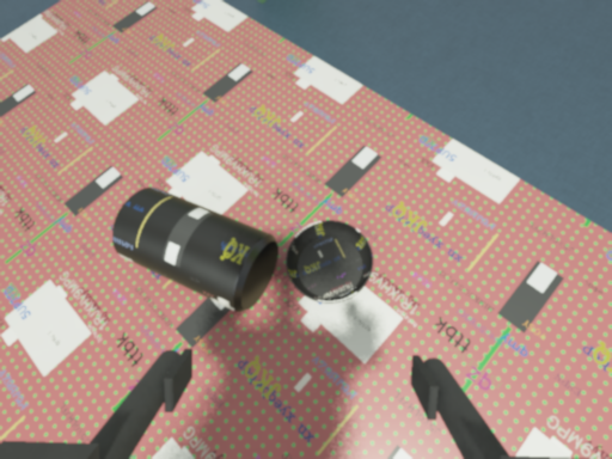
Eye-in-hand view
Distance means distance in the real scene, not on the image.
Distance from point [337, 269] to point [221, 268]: 0.10 m
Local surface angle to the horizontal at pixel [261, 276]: 90°
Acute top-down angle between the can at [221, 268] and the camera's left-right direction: 25°
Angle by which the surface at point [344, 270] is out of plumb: 90°
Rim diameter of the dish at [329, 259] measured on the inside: 0.07 m
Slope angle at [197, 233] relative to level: 5°
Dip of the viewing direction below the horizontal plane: 64°
